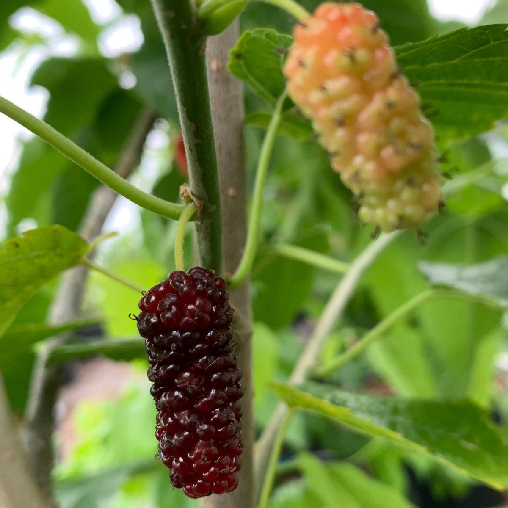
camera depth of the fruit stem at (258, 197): 11.5cm
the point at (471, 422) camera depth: 13.0cm
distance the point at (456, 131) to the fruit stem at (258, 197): 3.6cm
